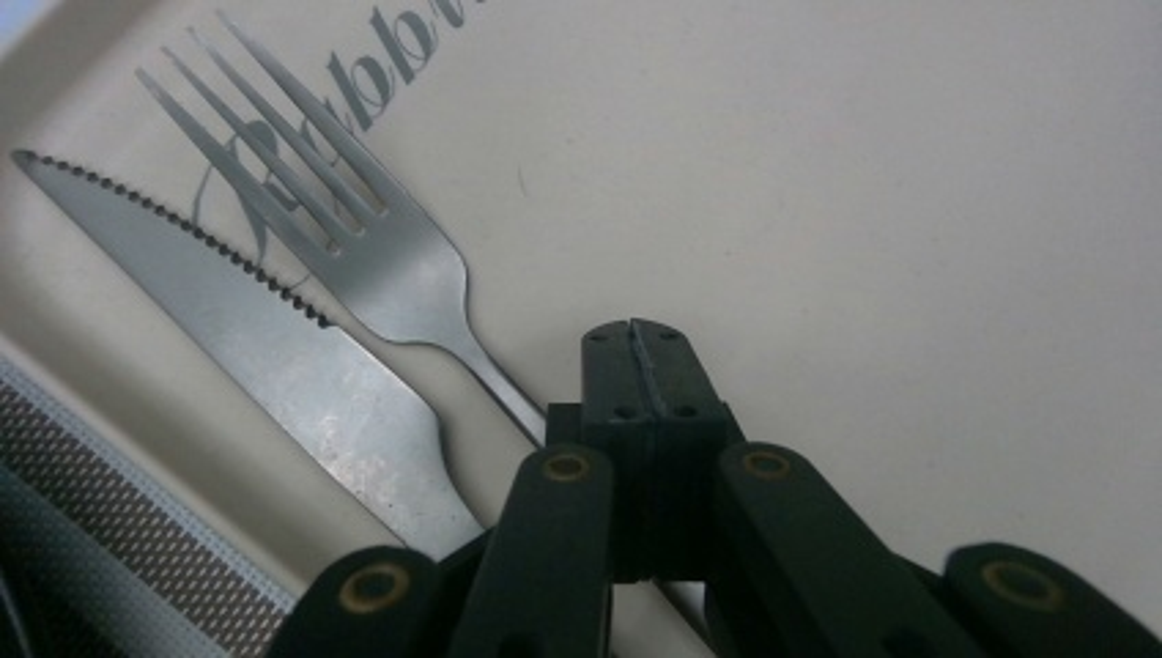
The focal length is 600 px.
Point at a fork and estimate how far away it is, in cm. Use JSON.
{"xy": [385, 261], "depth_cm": 11.7}
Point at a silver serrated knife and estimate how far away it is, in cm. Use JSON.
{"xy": [341, 404], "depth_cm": 11.2}
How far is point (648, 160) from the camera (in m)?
0.123
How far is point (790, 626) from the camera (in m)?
0.053
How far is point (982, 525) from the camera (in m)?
0.113
